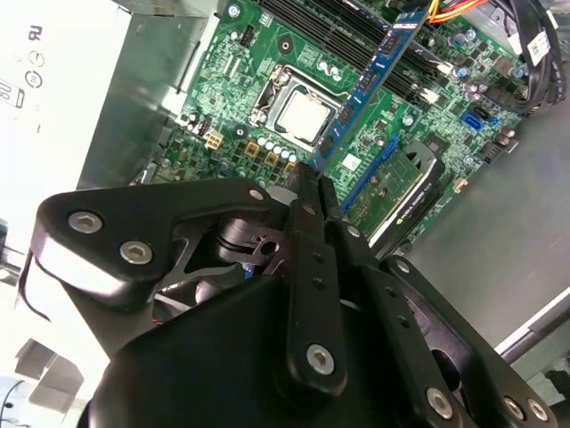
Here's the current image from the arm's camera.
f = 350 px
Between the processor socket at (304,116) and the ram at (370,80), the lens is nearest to the ram.
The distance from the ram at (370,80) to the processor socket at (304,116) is 0.112 m.
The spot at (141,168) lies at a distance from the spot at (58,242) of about 0.245 m.
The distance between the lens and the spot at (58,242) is 0.068 m.
